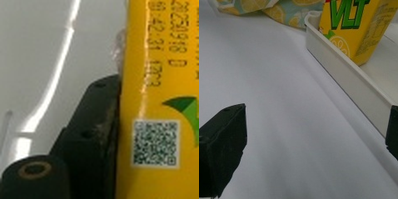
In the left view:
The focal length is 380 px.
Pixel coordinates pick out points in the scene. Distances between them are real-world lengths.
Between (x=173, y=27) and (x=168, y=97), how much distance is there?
17 mm

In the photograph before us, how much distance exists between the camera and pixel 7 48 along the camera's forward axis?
211mm

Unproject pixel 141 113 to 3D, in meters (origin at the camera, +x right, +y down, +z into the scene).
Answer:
(0.010, 0.003, 0.084)

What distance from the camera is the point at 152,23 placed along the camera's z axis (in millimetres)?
87

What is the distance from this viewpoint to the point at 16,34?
0.211 m

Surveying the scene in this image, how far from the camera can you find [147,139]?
82 mm

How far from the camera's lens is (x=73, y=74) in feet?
0.662

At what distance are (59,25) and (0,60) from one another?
3.5 centimetres

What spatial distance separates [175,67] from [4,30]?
0.483 ft

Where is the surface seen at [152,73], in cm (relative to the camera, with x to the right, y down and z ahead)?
(1.2, -0.6, 8.5)

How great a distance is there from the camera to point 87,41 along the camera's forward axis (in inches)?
7.99

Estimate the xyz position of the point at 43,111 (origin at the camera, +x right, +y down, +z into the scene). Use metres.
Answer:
(-0.027, 0.006, 0.202)

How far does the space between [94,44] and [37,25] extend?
3.2 cm

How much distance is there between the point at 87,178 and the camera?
75 millimetres

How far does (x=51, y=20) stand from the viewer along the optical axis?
209 millimetres

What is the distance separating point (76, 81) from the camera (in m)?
0.201
